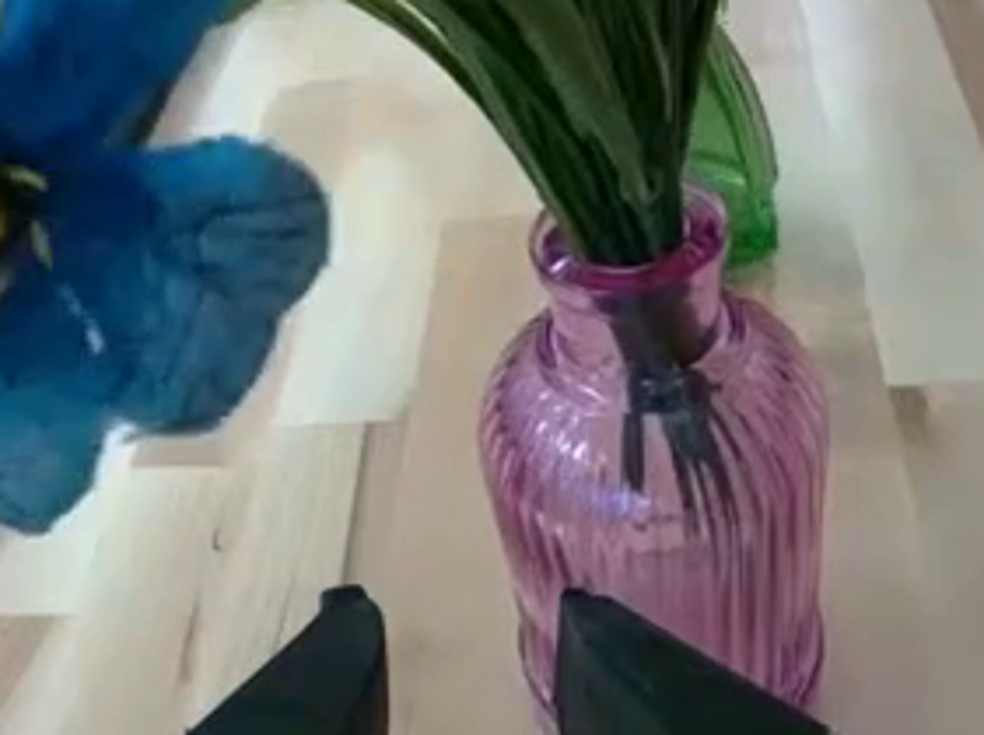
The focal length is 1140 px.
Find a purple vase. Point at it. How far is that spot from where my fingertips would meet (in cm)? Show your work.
Where the fingertips would meet: at (475, 639), depth ≈ 11.0 cm
Purple vase: at (656, 467), depth ≈ 18.9 cm
Ahead = object depth − fingertip depth = 18.9 − 11.0 = 7.9 cm
Right of the fingertips ≈ 3.8 cm
Down from the fingertips ≈ -1.5 cm
Straight-line distance = √(ahead² + right² + down²) = √(7.9² + 3.8² + (-1.5)²) = 8.9 cm
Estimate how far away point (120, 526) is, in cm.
33.3
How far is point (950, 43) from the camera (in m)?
0.401
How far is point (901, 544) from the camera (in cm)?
26.8
